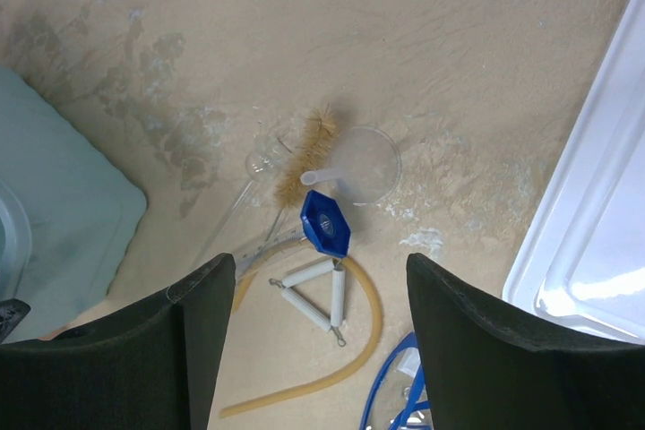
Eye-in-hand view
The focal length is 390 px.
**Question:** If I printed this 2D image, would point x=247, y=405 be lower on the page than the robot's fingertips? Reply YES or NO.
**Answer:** YES.

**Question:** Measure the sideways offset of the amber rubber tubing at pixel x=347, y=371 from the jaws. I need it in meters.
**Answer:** Close to 0.022 m to the right.

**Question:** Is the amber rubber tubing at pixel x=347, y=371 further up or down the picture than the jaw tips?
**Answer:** The amber rubber tubing at pixel x=347, y=371 is further down in the picture.

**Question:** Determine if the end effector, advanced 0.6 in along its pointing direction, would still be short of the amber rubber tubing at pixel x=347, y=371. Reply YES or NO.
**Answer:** YES

